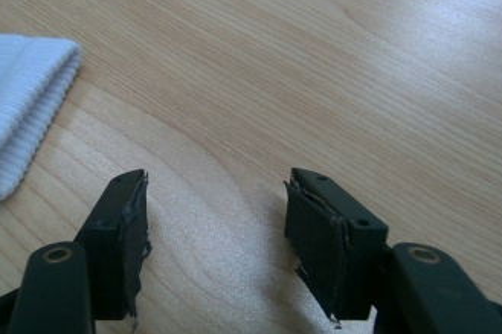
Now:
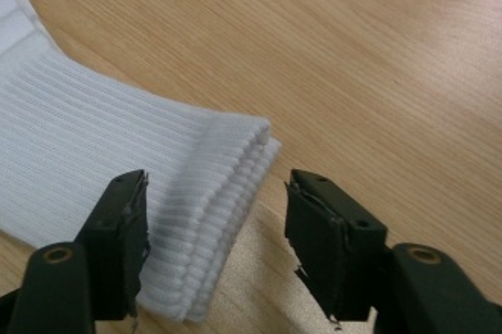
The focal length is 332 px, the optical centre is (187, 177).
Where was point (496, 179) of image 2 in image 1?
[304, 78]
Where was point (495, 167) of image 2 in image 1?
[305, 68]
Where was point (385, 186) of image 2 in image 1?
[201, 91]
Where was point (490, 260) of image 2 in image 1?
[287, 144]
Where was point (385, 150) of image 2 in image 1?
[206, 61]
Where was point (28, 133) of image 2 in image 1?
out of view
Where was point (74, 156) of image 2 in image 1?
out of view
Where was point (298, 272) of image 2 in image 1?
on the gripper
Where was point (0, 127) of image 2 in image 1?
out of view
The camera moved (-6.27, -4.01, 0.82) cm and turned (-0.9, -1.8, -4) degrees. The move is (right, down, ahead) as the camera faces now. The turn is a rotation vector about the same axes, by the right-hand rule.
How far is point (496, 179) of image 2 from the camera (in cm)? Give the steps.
In image 1: (304, 78)
Lens distortion: small
With the camera's turn undone = (304, 78) rotated by (0.9, 1.8, 4) degrees = (323, 80)
Shift in x = 323 - 496 = -173 px
Pixels from centre = 323 - 187 = 136 px
Depth = (focal length * move right - pixels from centre * move ahead) / shift = (332 * (-6.27) - 136 * 0.82) / (-173) = (-2081.64 - 111.52) / (-173) = -2193.16 / (-173) = 12.7 cm
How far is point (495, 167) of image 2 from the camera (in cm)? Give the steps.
In image 1: (305, 68)
Lens distortion: small
With the camera's turn undone = (305, 68) rotated by (0.9, 1.8, 4) degrees = (325, 70)
Shift in x = 325 - 495 = -170 px
Pixels from centre = 325 - 187 = 138 px
Depth = (focal length * move right - pixels from centre * move ahead) / shift = (332 * (-6.27) - 138 * 0.82) / (-170) = (-2081.64 - 113.16) / (-170) = -2194.8 / (-170) = 12.9 cm
